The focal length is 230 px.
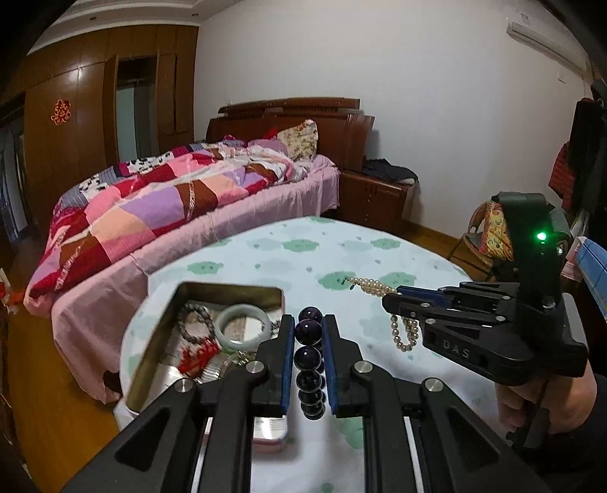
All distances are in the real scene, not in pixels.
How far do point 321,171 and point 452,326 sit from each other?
167.7 centimetres

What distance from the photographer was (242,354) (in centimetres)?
24.0

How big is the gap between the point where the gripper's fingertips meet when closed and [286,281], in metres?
0.256

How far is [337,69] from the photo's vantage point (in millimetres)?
1568

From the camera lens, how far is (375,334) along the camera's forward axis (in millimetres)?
299

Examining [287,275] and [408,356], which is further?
[287,275]

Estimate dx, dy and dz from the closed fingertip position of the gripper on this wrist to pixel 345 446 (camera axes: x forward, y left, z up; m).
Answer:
(0.041, -0.039, -0.145)

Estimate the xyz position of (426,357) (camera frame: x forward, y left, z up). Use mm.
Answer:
(261, -158, -127)

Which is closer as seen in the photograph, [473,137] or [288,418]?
[288,418]

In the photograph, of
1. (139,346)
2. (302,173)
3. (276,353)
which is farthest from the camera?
(302,173)

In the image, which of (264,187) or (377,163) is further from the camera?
(377,163)

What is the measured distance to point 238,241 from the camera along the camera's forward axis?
0.470 meters

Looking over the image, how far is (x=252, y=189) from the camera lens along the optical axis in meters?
1.183

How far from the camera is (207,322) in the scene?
0.286m

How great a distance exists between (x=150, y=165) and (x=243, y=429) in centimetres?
220.5

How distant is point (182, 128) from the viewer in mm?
2710

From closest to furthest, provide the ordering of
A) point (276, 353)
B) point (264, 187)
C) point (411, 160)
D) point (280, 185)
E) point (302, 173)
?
1. point (276, 353)
2. point (264, 187)
3. point (280, 185)
4. point (302, 173)
5. point (411, 160)

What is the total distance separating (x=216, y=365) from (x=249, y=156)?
155.1 cm

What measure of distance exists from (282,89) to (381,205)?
1615 mm

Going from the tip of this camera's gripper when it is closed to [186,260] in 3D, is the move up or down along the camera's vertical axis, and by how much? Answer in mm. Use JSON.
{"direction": "up", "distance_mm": 36}

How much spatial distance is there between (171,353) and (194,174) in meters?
1.105

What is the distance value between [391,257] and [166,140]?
3454 millimetres

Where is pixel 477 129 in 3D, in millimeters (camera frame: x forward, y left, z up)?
(1227, -1332, 1023)

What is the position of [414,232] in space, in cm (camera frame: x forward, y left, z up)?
(192.0, -96.6, 26.1)

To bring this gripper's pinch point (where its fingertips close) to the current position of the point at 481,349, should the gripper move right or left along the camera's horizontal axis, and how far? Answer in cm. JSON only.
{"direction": "right", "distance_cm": 9.6}

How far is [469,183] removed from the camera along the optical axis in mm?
1472

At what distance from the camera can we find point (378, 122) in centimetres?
165.7
